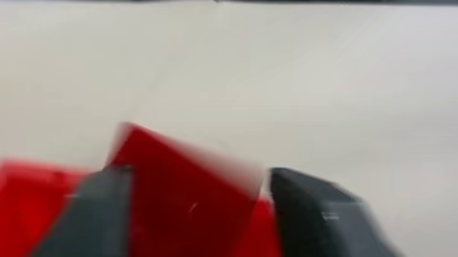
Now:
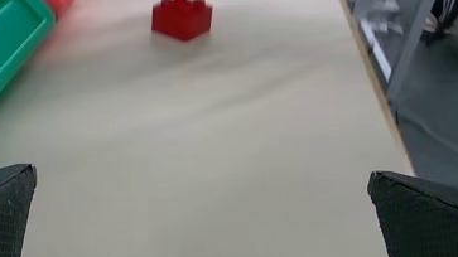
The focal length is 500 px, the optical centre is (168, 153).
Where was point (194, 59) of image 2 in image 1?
out of view
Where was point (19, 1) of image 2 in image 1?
out of view
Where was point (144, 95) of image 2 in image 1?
out of view
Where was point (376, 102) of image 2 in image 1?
out of view
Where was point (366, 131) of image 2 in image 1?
out of view
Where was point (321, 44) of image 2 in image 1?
out of view
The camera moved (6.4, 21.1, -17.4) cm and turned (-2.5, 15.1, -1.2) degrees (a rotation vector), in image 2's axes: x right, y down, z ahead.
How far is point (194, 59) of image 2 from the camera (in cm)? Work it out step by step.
In image 1: out of view, so can't triangulate
Depth by eye ≈ 32.4 cm
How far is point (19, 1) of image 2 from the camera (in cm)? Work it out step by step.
In image 1: out of view, so can't triangulate
Depth by eye ≈ 27.4 cm
